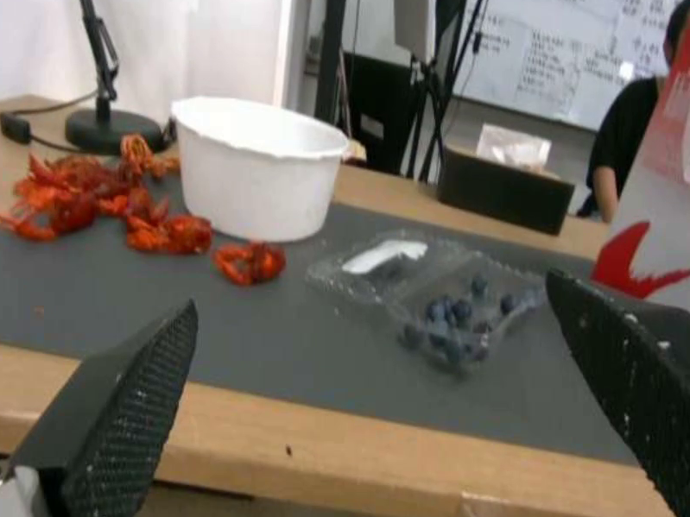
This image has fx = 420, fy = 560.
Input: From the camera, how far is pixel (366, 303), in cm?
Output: 40.3
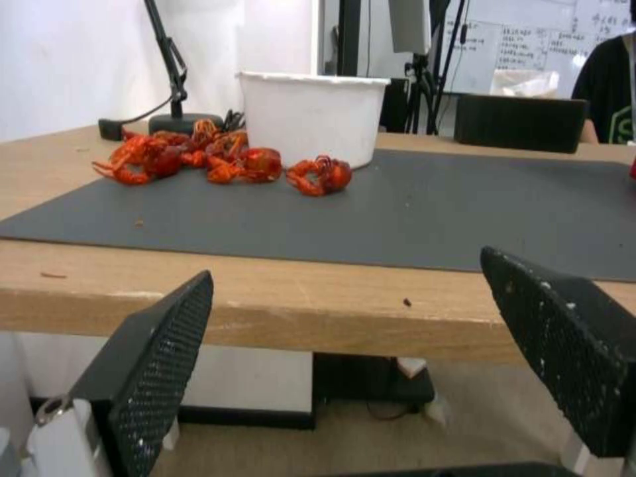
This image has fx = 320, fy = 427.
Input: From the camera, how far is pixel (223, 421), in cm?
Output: 106.8
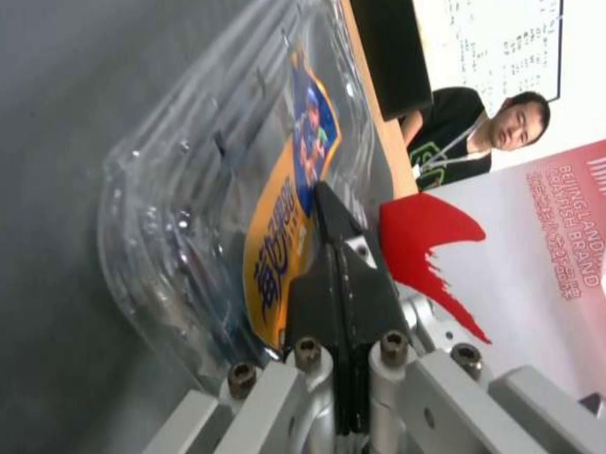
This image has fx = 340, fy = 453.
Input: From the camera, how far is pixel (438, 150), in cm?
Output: 180.7
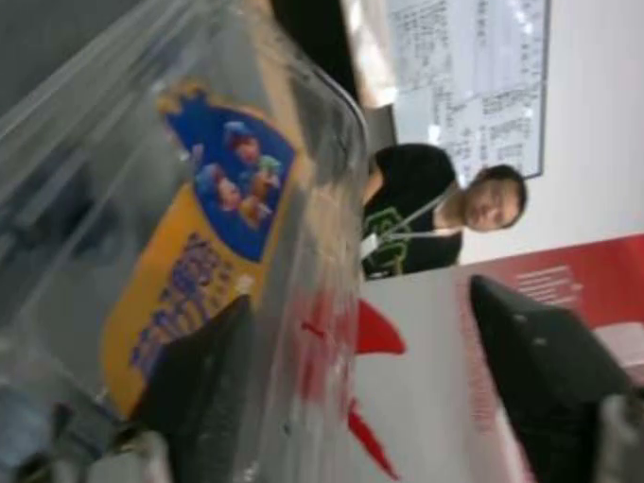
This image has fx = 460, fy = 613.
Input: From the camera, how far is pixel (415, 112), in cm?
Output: 272.3
